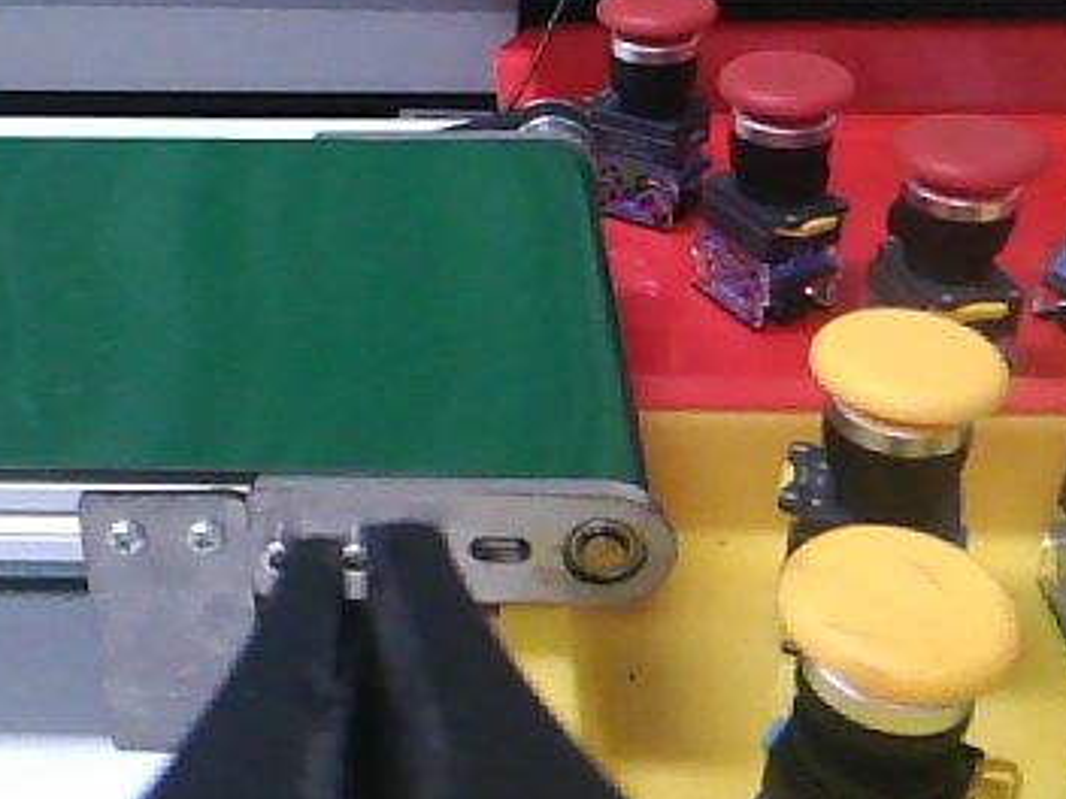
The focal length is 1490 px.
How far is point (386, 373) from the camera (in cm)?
32.0
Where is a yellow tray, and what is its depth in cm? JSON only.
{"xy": [673, 685], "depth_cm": 33.3}
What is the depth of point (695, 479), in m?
0.375
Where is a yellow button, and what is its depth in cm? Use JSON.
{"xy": [888, 606], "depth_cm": 24.9}
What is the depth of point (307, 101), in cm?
61.3
